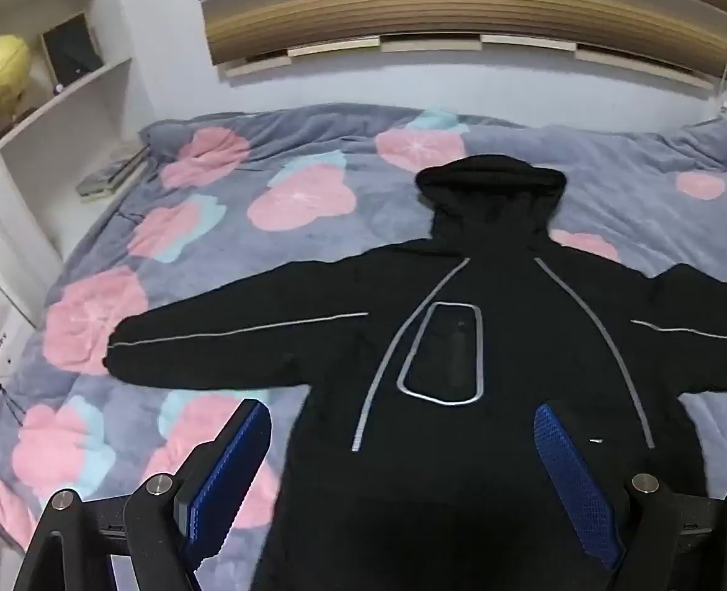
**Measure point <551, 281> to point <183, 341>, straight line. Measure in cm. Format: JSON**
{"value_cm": 59.6}

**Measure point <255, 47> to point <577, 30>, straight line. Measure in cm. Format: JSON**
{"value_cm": 78.8}

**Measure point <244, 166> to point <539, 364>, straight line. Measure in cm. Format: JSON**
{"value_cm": 87.6}

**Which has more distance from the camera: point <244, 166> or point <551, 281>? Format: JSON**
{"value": "point <244, 166>"}

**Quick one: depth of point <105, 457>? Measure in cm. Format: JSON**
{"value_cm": 49.4}

